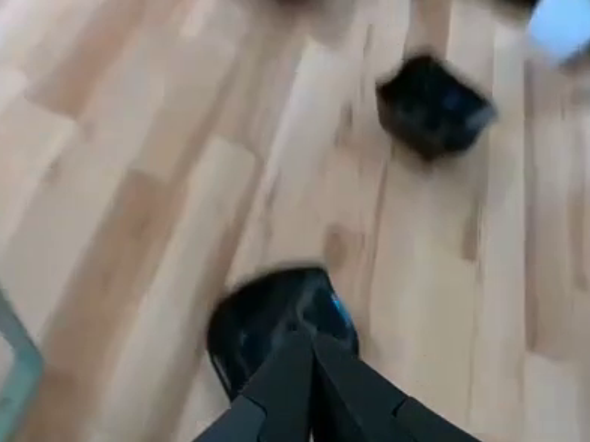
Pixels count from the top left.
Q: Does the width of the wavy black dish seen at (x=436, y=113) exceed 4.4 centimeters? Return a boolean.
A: true
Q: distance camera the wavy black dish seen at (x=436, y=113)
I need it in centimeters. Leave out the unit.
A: 39.2
